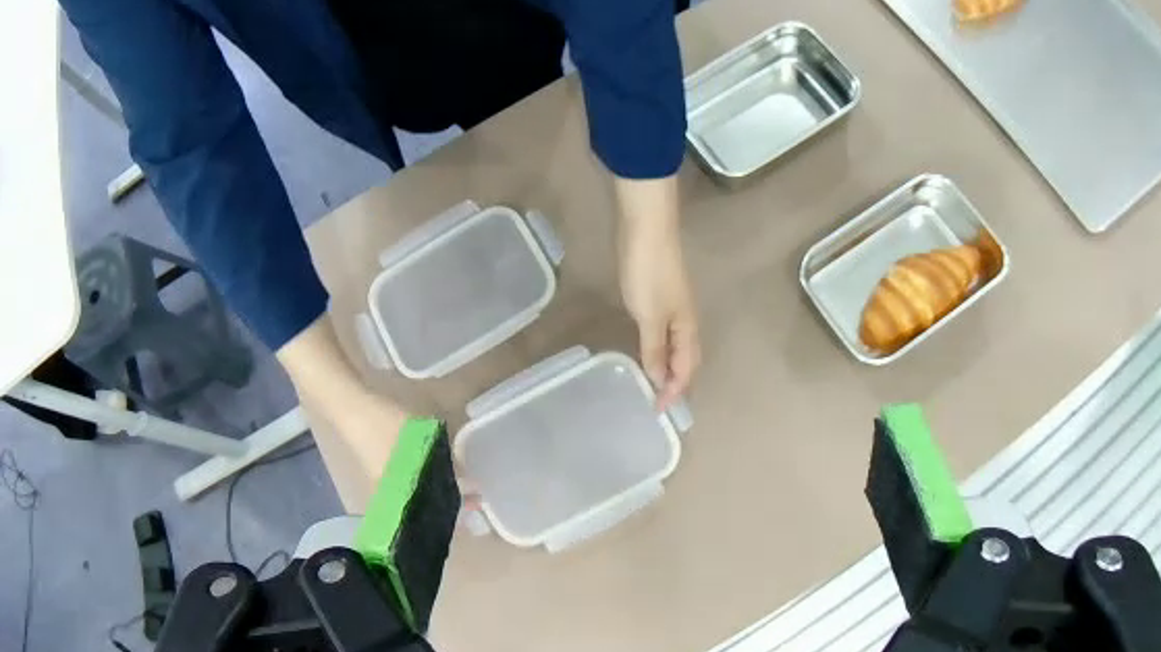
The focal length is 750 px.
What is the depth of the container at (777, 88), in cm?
80.2
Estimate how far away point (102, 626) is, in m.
1.416
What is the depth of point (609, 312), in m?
0.735
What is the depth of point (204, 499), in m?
1.556
